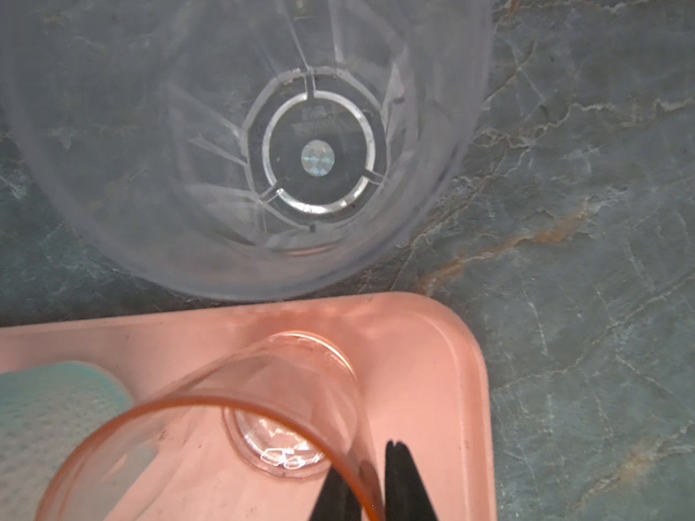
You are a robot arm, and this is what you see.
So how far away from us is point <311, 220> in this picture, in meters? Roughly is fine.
0.15 m.
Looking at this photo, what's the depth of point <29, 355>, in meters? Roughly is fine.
Approximately 0.16 m.
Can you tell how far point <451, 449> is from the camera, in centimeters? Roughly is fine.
The depth is 15 cm.
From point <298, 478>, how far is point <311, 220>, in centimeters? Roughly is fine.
Just about 10 cm.
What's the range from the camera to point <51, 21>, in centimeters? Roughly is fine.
Maybe 16 cm.
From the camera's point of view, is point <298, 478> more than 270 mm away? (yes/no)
no
